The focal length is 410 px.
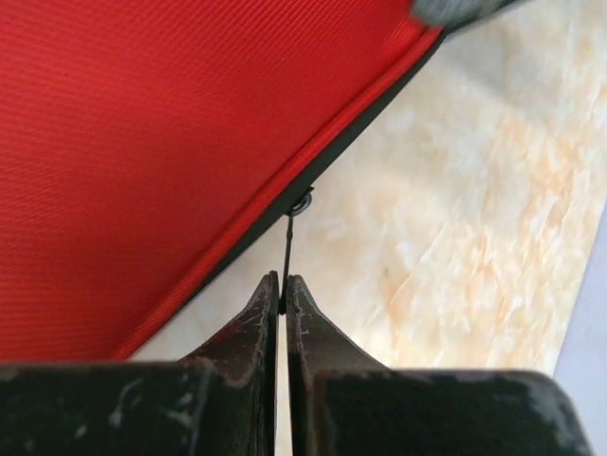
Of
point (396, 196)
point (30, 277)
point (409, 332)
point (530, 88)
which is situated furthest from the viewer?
point (530, 88)

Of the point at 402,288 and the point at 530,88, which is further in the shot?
the point at 530,88

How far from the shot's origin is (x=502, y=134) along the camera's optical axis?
12.30 inches

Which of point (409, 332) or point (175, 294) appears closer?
point (175, 294)

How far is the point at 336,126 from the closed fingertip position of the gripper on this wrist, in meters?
0.07

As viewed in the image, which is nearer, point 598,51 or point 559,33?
point 559,33

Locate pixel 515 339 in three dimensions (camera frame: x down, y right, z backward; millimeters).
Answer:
(100, 190, -369)

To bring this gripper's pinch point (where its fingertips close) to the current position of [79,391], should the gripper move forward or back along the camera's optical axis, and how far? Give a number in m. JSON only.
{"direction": "back", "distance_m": 0.116}

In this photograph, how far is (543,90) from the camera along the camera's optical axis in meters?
0.33

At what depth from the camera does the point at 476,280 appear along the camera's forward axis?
0.33 meters

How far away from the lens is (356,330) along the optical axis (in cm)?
26.9

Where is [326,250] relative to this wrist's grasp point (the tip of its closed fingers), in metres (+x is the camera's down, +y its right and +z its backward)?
(-0.008, 0.021, -0.097)

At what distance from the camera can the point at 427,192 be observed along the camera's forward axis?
281 mm

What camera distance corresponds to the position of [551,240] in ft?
1.22

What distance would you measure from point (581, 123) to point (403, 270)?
0.762 ft

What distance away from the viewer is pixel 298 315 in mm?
104

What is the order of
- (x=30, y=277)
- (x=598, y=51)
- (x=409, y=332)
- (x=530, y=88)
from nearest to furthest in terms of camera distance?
(x=30, y=277), (x=409, y=332), (x=530, y=88), (x=598, y=51)

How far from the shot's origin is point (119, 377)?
0.03 meters

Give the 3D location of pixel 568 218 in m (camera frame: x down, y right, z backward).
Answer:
(-0.008, 0.245, -0.381)

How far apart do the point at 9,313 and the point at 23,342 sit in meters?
0.01

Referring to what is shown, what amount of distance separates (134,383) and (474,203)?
31.2 cm

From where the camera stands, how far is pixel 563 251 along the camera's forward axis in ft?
1.27

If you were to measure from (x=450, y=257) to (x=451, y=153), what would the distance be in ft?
0.25

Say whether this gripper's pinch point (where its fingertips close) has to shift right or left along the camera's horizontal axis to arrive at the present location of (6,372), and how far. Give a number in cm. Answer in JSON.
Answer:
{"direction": "left", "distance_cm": 1.8}

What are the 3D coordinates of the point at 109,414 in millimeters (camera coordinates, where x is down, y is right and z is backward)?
(15, -15, -31)

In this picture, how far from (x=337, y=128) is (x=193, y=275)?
0.286ft
